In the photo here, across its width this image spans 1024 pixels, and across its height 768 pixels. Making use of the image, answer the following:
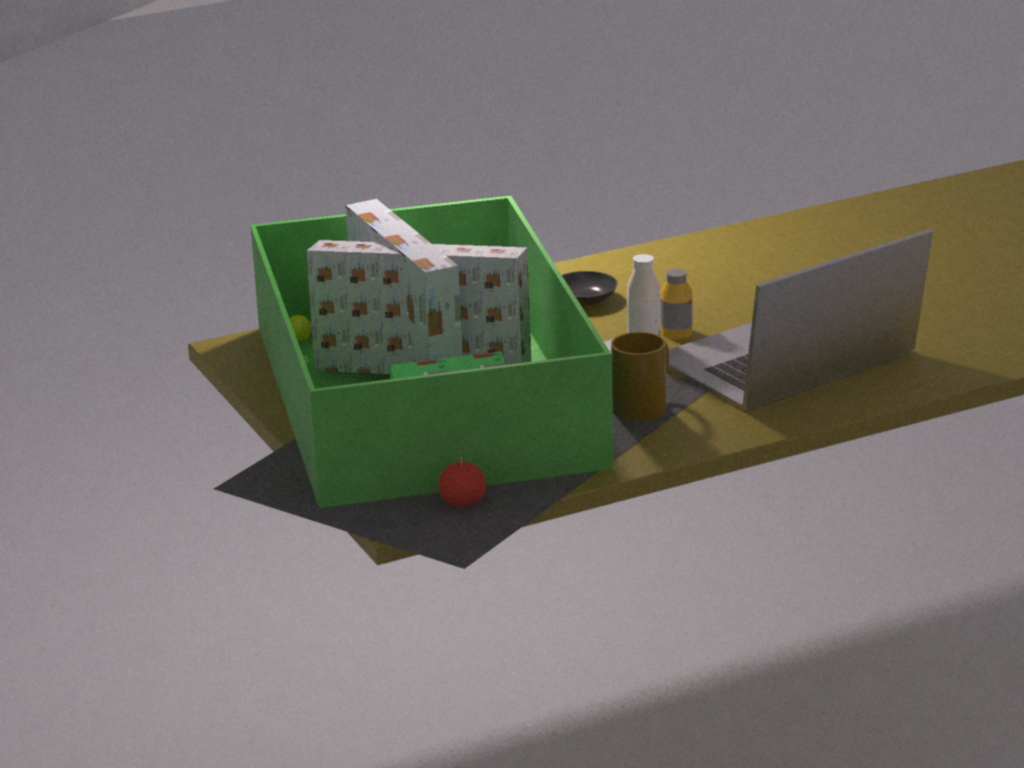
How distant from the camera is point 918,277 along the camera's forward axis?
11.798ft

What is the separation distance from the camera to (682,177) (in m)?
6.386

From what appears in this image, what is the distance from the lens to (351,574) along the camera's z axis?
15.105 feet

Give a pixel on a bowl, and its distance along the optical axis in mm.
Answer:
(590, 286), 3918 mm

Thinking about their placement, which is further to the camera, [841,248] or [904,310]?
[841,248]

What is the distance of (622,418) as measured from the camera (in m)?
3.508

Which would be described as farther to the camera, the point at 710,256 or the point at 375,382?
the point at 710,256

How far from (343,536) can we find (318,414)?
1515 millimetres

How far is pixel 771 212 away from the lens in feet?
20.177

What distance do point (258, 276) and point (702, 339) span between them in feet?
2.184

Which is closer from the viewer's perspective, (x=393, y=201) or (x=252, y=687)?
(x=252, y=687)

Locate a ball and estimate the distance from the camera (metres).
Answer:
(301, 327), 3.748 metres

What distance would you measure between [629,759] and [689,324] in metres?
0.754

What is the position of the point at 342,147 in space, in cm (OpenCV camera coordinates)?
(-45.0, -62.8, 666.9)

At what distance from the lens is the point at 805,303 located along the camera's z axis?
11.414 ft

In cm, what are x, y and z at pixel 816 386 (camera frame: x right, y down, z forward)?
(43.4, 0.4, 357.9)

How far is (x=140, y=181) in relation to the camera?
6487mm

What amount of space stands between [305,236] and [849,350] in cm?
83.4

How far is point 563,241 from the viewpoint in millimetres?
6024
